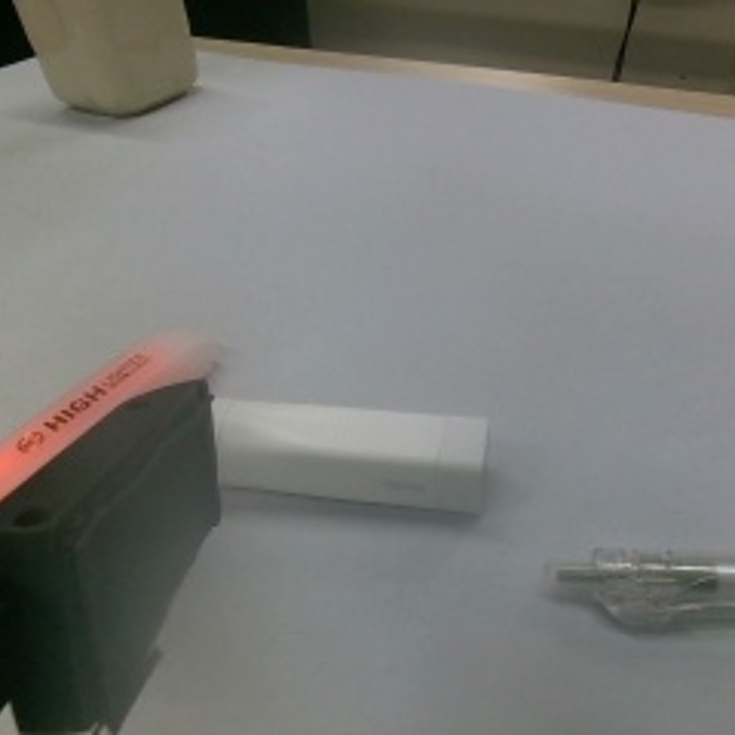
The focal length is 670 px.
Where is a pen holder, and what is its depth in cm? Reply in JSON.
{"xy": [111, 44], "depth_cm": 40.8}
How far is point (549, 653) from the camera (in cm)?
14.7
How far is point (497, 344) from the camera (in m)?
0.233
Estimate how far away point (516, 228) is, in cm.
29.6
